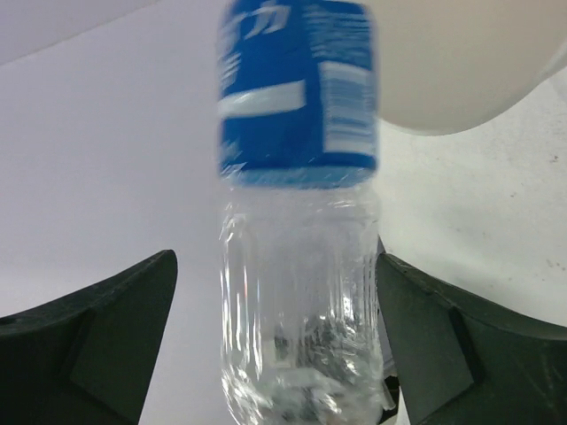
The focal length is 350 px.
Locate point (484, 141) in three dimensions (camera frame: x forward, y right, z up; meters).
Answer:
(0.451, 0.264, 0.092)

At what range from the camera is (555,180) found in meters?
0.39

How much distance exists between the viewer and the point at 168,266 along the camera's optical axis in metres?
0.14

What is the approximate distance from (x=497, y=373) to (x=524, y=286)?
55.5 cm

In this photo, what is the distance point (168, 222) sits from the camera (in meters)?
0.76

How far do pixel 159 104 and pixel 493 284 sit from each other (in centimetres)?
71.4

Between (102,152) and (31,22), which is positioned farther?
(102,152)

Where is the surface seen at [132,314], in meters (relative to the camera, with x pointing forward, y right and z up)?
(0.104, -0.045, -0.031)

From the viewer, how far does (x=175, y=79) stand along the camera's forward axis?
28.67 inches

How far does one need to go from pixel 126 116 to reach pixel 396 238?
0.64 metres

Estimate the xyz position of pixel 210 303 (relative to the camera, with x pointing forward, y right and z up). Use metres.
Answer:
(0.816, -0.167, -0.215)

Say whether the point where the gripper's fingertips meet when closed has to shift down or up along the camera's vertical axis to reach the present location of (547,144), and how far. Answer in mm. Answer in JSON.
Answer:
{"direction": "up", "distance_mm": 92}

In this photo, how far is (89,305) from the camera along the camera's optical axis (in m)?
0.09

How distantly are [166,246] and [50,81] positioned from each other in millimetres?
393

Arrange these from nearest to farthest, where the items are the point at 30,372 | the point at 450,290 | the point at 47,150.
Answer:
the point at 30,372, the point at 450,290, the point at 47,150

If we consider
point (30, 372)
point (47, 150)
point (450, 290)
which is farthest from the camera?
point (47, 150)

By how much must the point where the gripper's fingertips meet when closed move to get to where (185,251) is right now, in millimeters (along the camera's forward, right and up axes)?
(633, -213, -72)

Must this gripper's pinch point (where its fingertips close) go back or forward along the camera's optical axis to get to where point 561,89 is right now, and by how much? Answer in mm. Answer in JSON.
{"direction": "forward", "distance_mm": 190}

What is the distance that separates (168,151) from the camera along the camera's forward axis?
29.29 inches

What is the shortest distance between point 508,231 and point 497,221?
0.02 meters

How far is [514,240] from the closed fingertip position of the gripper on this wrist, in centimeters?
47.0

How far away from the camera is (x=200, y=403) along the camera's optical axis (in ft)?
2.77

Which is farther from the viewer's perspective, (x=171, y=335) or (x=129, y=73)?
(x=171, y=335)

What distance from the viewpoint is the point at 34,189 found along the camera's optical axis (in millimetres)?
681

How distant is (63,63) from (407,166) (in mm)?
681

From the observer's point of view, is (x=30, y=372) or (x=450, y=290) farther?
(x=450, y=290)

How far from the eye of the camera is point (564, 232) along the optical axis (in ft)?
1.34
